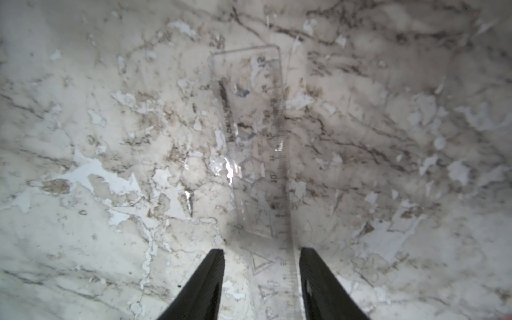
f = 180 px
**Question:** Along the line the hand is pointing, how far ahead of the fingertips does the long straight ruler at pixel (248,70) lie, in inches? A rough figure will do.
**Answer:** 1

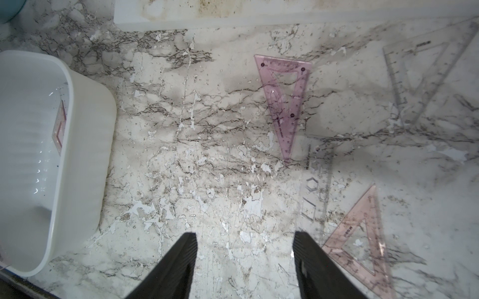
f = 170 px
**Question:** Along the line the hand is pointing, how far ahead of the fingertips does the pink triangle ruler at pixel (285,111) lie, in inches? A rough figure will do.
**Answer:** 5

